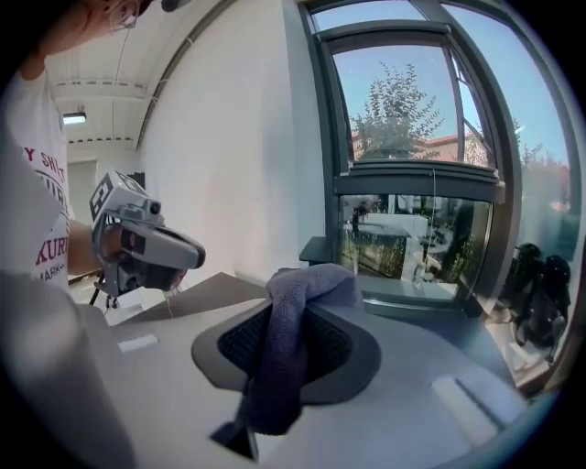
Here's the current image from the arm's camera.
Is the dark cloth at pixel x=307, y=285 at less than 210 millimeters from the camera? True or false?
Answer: true
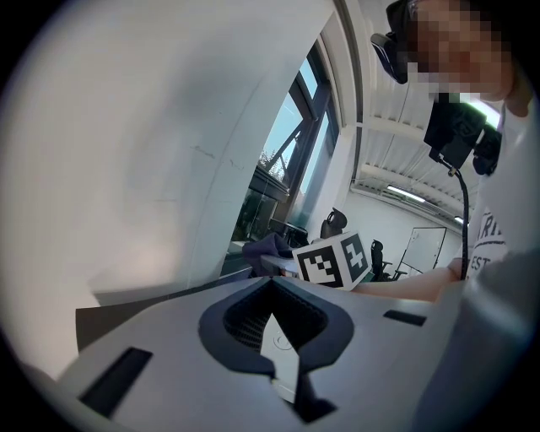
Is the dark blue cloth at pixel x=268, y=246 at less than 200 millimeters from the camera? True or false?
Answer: false
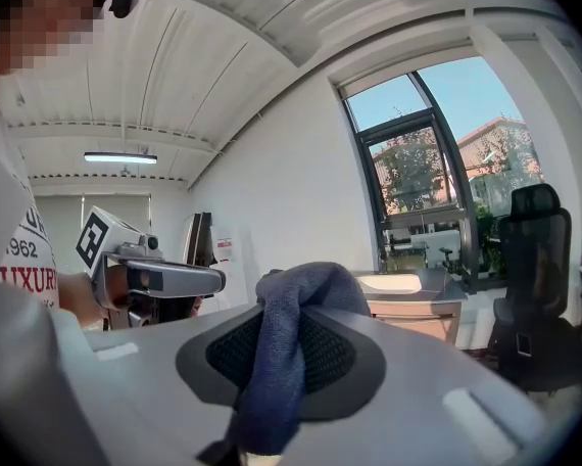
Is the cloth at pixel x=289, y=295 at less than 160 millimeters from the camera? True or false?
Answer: true
